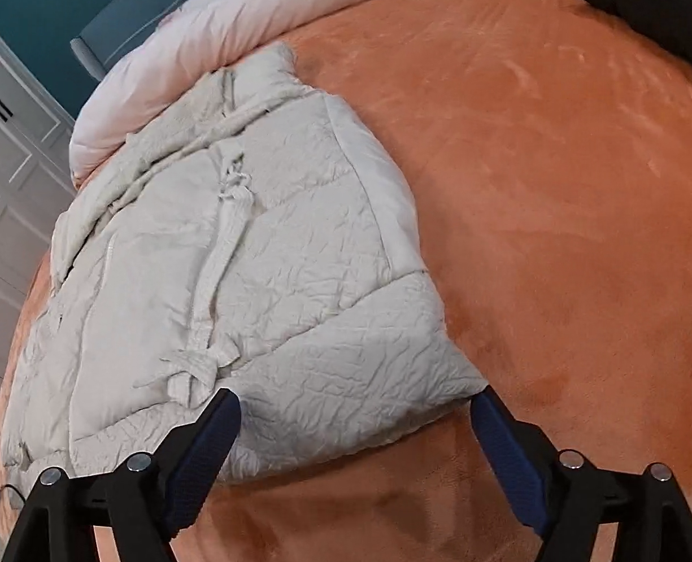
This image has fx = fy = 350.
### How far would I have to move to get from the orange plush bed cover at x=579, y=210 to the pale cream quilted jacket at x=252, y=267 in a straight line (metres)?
0.166

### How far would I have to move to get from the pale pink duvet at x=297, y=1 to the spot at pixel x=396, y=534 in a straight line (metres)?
0.940

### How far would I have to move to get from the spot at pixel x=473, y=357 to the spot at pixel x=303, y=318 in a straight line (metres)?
0.071

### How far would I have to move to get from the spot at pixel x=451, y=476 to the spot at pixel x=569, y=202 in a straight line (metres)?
0.140

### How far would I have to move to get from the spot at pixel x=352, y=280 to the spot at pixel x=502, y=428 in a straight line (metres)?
0.079

